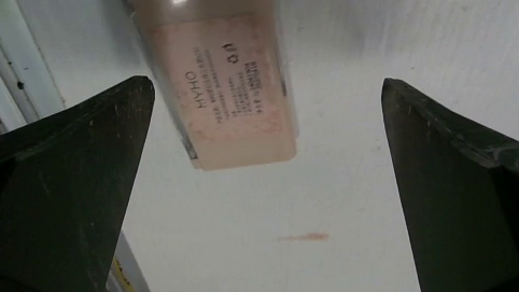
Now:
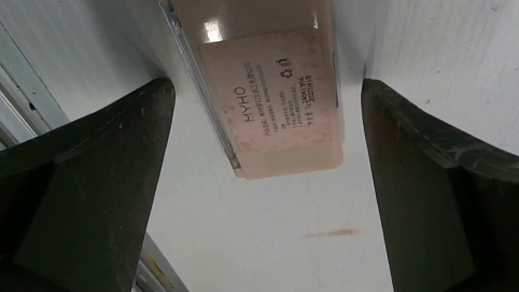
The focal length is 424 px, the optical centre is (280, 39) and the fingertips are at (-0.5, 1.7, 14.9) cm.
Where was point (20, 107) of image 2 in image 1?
[9, 85]
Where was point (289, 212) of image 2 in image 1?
[260, 211]
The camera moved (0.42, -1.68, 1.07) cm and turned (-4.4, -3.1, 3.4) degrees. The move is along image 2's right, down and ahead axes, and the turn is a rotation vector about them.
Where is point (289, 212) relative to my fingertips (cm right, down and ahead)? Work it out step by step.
Match in image 1: (260, 211)
Lens distortion: small
With the camera's turn undone = (260, 211) rotated by (4.4, 3.1, -3.4) degrees = (292, 174)
Shift in y = 174 - 212 = -38 px
Pixels from centre = 174 - 39 = 135 px
Depth = (focal length · move down - pixels from centre · move ahead) / shift = (424 · (-1.68) - 135 · 1.07) / (-38) = (-712.32 - 144.45) / (-38) = -856.77 / (-38) = 22.5 cm
Right of the camera = (x - centre x) · depth / focal length = (289 - 280) · 22.5 / 424 = 0.5 cm
Down from the camera = (y - centre y) · depth / focal length = (212 - 39) · 22.5 / 424 = 9.2 cm
Offset = (right, down, depth) - fingertips = (0.5, 9.2, 22.5) - (-0.5, 1.7, 14.9) = (1.0, 7.5, 7.6) cm
Between the fingers? no
